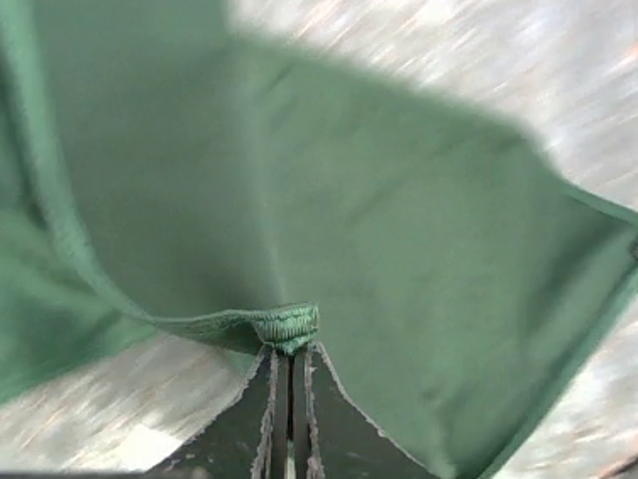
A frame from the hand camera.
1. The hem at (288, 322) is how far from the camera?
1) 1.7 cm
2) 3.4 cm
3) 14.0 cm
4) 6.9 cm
3)
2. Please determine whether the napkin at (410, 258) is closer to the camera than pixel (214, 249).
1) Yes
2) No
2)
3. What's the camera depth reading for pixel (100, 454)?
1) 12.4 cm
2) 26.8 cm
2)
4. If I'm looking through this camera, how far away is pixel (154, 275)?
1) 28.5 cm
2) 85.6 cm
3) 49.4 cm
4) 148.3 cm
1)
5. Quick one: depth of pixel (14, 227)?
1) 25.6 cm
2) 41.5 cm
1)
